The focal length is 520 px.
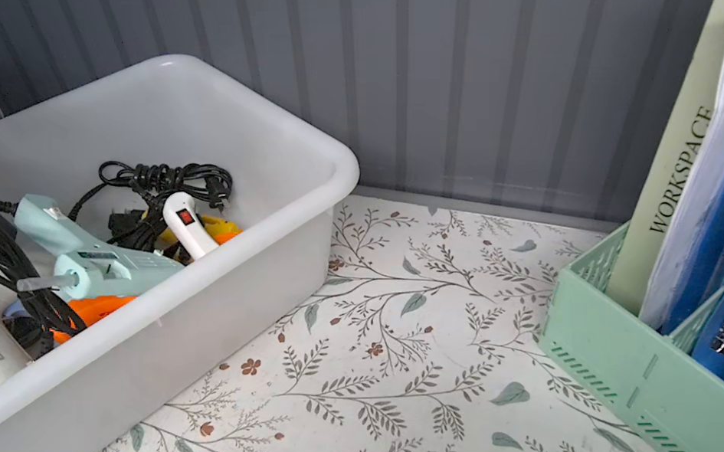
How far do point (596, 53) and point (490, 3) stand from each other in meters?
0.107

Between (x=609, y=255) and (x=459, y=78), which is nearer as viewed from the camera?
(x=609, y=255)

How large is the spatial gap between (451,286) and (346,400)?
153 mm

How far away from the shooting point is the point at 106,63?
680 mm

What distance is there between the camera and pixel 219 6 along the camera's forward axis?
1.934 ft

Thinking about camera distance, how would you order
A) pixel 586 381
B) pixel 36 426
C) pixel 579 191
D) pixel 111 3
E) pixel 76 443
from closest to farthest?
pixel 36 426
pixel 76 443
pixel 586 381
pixel 579 191
pixel 111 3

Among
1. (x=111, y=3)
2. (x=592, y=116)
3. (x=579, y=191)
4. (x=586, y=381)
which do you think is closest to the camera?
(x=586, y=381)

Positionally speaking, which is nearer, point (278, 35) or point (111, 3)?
point (278, 35)

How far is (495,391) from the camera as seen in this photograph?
16.01 inches

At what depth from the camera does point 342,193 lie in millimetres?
419

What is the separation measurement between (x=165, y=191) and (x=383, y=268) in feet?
0.869

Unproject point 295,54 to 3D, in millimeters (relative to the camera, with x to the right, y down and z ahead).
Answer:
(-73, -173, 594)

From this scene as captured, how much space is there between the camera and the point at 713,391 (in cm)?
30.3

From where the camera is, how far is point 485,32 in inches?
20.36

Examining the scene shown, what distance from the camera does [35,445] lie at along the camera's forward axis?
0.326 m

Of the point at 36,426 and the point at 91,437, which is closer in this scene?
the point at 36,426

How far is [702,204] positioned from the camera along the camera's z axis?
33.4 centimetres

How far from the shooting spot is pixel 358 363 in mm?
434

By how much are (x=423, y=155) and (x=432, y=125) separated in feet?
0.127

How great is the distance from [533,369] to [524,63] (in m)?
0.278

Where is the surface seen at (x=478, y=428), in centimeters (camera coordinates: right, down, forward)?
(9.1, 14.8, 38.4)

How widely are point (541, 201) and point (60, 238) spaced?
48.8cm

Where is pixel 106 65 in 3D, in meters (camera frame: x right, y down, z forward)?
(-0.321, -0.184, 0.682)
